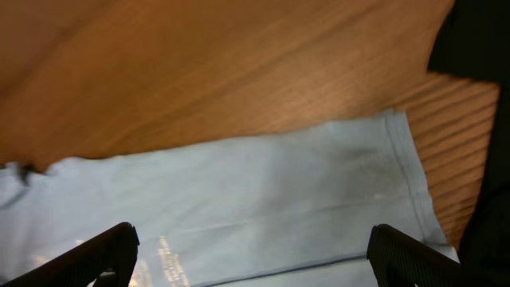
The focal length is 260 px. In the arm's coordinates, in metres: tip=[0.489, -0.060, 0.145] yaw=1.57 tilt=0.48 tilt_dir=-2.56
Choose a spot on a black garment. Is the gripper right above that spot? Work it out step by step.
Black garment: pixel (470, 55)
Where the gripper would land: (298, 175)
Offset right in the picture ≈ 0.129 m
Offset up in the picture ≈ 0.098 m
Picture right, in the arm's axes = (cos(yaw), sin(yaw)) = (cos(1.57), sin(1.57)) = (0.001, 1.000)
Picture up, in the arm's axes = (-sin(yaw), cos(yaw)) = (-1.000, 0.001)
Move = offset right · picture right + offset up · picture up = 0.129 · (0.001, 1.000) + 0.098 · (-1.000, 0.001) = (-0.098, 0.129) m
Goal = tip + move = (0.489, -0.060) + (-0.098, 0.129) = (0.391, 0.069) m
Length of the move = √((-0.098)² + 0.129²) = 0.162 m
Lined up (within 0.02 m)? 0.162 ≥ 0.02, so no
